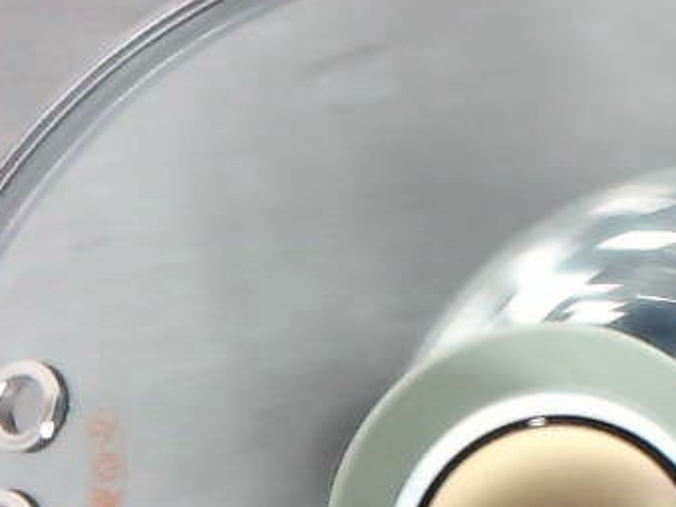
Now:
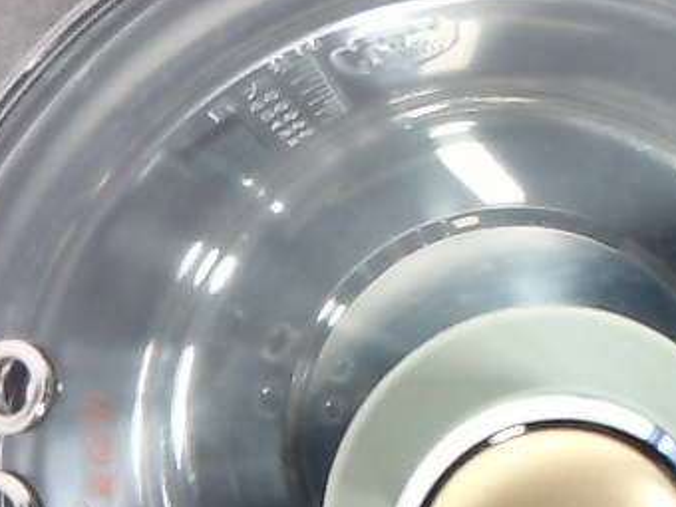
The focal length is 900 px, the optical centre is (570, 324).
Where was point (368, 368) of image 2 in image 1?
hidden
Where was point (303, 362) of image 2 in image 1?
hidden
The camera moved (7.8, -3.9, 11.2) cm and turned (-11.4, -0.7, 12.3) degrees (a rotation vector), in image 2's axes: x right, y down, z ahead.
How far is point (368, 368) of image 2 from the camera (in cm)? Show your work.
Same point in image 1: hidden, so can't triangulate
Estimated depth ≈ 27.5 cm
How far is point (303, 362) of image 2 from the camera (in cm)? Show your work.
Same point in image 1: hidden, so can't triangulate
Estimated depth ≈ 26.8 cm
